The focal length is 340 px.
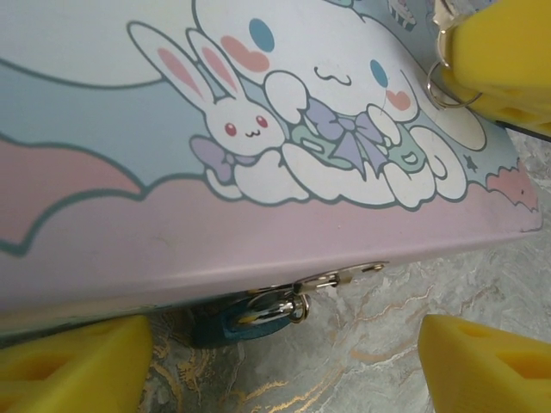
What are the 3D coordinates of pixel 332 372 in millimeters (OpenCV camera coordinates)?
(21, 65, 131)

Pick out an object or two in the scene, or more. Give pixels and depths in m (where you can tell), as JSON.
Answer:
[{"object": "table", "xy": [379, 344], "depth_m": 0.149}, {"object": "box", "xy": [173, 197], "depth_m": 0.045}, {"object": "padlock", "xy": [227, 320], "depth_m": 0.093}, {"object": "small silvery ring", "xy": [443, 79]}, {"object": "metal hasp", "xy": [340, 277]}]

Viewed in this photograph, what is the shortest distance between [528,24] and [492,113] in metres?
0.032

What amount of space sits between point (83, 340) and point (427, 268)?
0.553 ft

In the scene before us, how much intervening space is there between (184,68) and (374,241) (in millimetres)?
44

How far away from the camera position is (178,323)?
0.109 m

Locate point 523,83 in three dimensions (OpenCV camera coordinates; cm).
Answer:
(5.8, -2.9, 7.9)

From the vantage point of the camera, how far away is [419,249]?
2.72 inches

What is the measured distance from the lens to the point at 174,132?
0.048 meters

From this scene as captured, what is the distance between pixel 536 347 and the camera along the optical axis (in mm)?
71

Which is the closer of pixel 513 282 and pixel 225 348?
pixel 225 348

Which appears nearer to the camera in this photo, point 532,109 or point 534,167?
point 532,109

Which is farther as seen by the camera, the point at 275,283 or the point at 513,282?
the point at 513,282

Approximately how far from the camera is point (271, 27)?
0.068m

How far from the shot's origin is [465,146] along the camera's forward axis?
0.096 metres

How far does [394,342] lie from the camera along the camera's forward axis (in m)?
0.154

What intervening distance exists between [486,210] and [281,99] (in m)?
0.065

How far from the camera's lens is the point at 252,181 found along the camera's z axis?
0.171 feet
